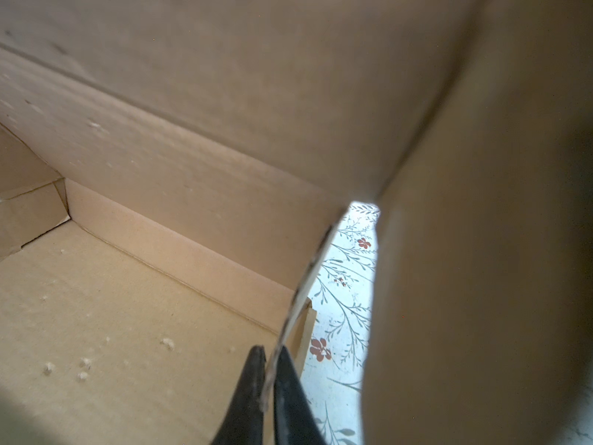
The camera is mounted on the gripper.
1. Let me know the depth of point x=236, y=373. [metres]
Approx. 0.195 metres
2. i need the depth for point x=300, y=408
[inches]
Approx. 2.6 inches
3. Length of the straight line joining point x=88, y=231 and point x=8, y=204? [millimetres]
Approx. 61 millimetres
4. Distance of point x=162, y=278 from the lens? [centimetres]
Approx. 22.2 centimetres
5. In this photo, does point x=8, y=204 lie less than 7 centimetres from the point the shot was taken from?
No
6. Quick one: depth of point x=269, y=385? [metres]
Approx. 0.074 metres
